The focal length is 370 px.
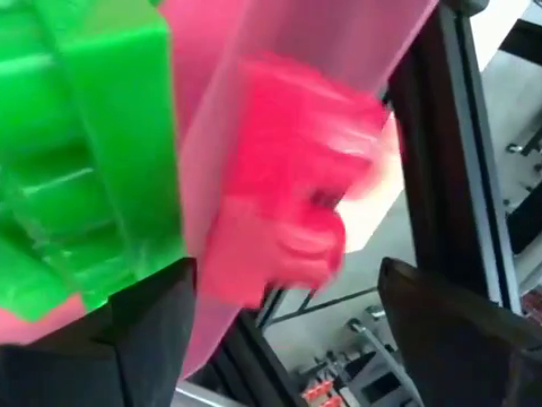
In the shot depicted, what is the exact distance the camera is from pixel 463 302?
0.076 meters

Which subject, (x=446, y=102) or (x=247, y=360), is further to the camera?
(x=247, y=360)

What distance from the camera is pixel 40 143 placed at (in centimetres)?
7.4

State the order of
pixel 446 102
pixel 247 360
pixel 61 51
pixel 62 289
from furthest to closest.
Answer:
pixel 247 360 → pixel 62 289 → pixel 446 102 → pixel 61 51

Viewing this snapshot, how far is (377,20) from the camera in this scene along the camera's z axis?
11.4 centimetres

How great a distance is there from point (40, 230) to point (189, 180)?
83 mm

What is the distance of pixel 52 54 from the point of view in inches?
2.51

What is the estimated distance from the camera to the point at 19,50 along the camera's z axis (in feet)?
0.205

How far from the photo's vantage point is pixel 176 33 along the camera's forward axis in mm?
127

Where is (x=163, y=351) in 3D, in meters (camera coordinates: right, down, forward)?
(-0.023, 0.031, 0.076)

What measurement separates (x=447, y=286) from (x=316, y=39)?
3.64 inches

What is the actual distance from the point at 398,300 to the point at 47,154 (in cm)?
9.1

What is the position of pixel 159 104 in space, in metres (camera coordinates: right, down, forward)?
(-0.025, -0.022, 0.079)

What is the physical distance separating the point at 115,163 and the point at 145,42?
0.101ft

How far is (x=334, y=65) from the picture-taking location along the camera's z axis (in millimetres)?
127

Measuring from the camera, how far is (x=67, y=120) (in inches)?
2.90

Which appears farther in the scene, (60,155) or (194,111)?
(194,111)
